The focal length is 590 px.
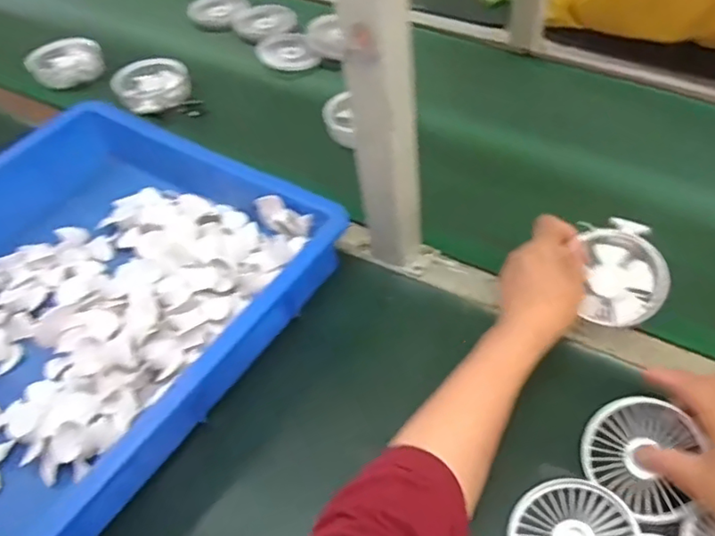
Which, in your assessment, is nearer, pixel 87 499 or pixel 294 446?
pixel 87 499

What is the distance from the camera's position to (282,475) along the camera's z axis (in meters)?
0.49

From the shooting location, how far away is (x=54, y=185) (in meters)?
0.68

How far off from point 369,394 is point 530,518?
176 mm

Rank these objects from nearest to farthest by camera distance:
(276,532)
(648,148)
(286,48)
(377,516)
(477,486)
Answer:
(377,516) < (477,486) < (276,532) < (648,148) < (286,48)

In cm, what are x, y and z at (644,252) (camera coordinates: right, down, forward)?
(25.3, -1.3, 50.1)

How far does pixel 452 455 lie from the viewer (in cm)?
40.2

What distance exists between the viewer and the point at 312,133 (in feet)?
2.35

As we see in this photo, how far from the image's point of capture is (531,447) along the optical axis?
45.0 centimetres

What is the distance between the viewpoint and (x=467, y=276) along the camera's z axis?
0.57 meters

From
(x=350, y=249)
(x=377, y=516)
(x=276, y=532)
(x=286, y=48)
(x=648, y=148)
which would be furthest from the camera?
(x=286, y=48)

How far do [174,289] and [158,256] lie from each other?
2.12 inches

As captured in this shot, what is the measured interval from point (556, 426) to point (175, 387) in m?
0.30

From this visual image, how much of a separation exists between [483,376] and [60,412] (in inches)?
13.27

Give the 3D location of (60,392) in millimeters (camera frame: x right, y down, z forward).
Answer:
(-243, 104, 507)

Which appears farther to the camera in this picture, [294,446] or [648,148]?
[648,148]

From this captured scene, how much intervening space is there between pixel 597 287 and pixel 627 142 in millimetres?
276

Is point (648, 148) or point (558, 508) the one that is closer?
point (558, 508)

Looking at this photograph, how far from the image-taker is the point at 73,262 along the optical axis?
0.61m

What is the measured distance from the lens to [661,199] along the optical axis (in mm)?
632

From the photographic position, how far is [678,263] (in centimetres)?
57.8

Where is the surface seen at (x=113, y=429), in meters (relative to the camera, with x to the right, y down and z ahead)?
(-0.185, 0.125, 0.464)

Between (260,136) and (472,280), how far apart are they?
1.083 feet
